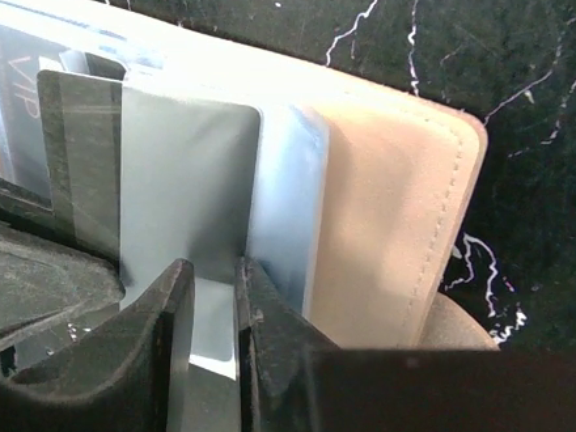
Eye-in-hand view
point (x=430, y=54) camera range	4.1 in
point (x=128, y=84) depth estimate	5.2 in
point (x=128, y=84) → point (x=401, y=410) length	4.5 in
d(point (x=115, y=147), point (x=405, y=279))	3.0 in
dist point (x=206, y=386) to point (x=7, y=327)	2.8 in
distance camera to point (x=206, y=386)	7.7 in
